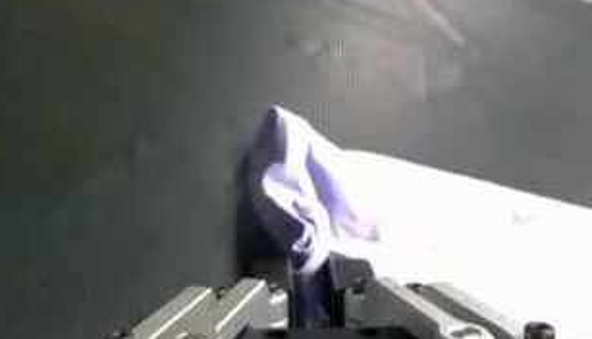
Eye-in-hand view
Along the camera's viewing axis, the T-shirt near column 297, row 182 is 26.2 centimeters out.
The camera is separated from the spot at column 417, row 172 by 29.2 centimeters.
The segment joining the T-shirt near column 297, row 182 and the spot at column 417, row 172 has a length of 6.3 centimeters.
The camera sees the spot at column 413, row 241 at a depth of 27.4 centimeters.
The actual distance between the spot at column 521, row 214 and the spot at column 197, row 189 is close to 14.9 centimeters.
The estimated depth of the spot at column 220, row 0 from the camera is 38.2 centimeters.
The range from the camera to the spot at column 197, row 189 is 25.3 centimeters.
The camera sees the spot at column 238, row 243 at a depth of 24.2 centimeters.
